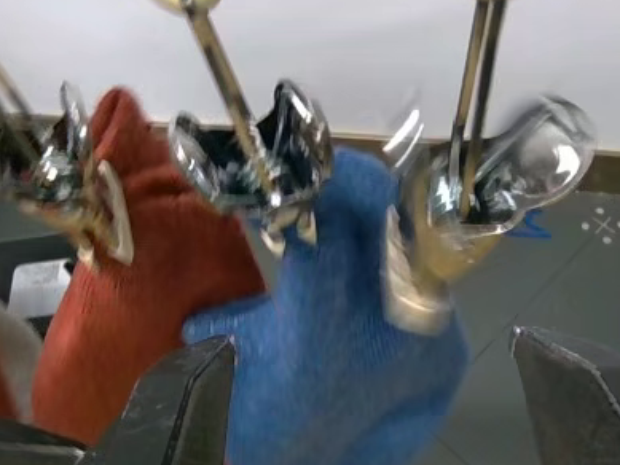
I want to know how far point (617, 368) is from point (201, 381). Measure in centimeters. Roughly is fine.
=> ~5 cm
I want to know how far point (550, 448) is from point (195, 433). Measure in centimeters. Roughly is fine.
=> ~5 cm
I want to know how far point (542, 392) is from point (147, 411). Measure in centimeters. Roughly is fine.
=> ~6 cm
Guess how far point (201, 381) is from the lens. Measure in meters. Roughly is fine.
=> ~0.08 m
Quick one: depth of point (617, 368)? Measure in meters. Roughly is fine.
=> ~0.08 m
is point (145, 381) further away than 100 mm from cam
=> no
